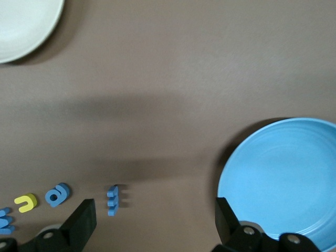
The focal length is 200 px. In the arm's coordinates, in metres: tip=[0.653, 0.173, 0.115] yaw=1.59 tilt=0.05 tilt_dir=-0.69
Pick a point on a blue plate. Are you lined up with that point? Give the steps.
Blue plate: at (283, 179)
Where the gripper would land: (163, 157)
Offset right in the image ≈ 0.166 m
Offset up in the image ≈ -0.033 m
Image right, in the arm's axes = (cos(yaw), sin(yaw)) = (cos(1.59), sin(1.59)) = (-0.019, 1.000)
Image up, in the arm's axes = (-sin(yaw), cos(yaw)) = (-1.000, -0.019)
Move = offset right * image right + offset up * image up = 0.166 * (-0.019, 1.000) + (-0.033) * (-1.000, -0.019) = (0.030, 0.167) m
New position = tip + move = (0.653, 0.173) + (0.030, 0.167) = (0.683, 0.340) m
Length of the move = sqrt(0.030^2 + 0.167^2) = 0.170 m
Lined up (within 0.02 m)? 0.170 >= 0.02, so no
